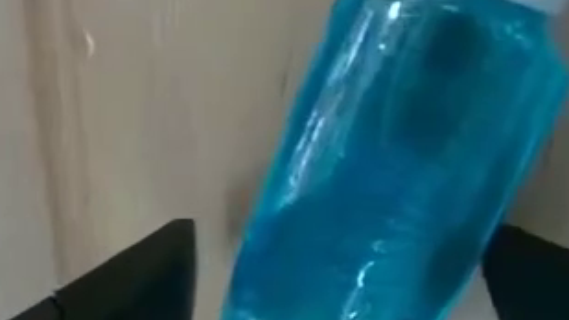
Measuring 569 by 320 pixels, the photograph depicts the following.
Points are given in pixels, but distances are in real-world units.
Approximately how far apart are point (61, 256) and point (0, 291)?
17mm

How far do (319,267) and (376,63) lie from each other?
3.1cm

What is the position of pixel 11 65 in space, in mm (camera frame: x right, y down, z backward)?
(-49, -17, -106)

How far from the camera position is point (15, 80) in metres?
0.107

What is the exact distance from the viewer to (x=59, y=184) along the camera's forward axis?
115 mm

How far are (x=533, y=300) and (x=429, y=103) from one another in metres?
0.035

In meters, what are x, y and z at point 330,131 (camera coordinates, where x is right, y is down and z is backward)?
(0.007, -0.004, -0.085)

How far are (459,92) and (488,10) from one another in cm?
1.2

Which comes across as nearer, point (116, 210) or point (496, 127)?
point (496, 127)

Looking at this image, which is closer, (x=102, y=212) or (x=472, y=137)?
(x=472, y=137)

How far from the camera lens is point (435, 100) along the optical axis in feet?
0.273

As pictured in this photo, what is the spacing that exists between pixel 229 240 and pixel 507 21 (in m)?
0.065

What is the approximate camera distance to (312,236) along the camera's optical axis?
3.48 inches

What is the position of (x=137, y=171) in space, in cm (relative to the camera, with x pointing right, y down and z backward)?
(-2.8, 0.2, -11.3)

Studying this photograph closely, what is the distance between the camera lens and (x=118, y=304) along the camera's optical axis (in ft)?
0.242

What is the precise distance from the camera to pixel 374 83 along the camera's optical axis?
8.2 cm

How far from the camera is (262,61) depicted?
0.340ft

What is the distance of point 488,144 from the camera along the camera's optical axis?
0.086m

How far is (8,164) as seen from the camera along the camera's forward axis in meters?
0.114

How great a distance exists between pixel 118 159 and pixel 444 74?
0.204ft

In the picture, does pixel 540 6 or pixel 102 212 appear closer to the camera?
pixel 540 6
